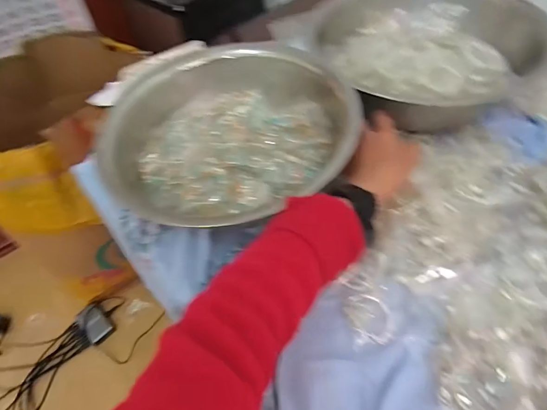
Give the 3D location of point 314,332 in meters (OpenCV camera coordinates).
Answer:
(0.044, 0.139, 0.379)

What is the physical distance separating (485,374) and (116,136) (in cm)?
50.2

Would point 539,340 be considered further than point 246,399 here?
Yes

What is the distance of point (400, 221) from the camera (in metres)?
0.428

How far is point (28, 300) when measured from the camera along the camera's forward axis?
125.5 centimetres

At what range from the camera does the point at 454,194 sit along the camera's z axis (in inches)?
16.90

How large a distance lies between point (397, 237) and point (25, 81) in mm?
1151

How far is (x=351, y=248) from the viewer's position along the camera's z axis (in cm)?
33.2

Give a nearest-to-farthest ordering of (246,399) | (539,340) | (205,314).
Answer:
(246,399) < (205,314) < (539,340)

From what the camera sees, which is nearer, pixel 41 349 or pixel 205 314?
pixel 205 314

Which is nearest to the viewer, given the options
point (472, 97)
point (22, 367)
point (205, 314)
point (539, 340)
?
point (205, 314)

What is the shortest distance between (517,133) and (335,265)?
1.361 feet

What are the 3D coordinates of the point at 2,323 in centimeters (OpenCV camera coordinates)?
(-91.3, 40.0, 117.8)

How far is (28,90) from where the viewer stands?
1.047 metres

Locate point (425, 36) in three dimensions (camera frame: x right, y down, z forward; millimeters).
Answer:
(240, -267, 553)

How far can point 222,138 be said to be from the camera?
50.6 centimetres

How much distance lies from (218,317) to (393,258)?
0.261 m

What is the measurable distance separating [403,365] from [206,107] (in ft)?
1.479

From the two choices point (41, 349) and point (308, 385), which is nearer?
point (308, 385)

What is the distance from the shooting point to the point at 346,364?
357 mm

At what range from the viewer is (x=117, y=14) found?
1.129m

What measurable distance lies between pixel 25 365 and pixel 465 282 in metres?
1.396

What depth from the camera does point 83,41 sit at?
109.7cm
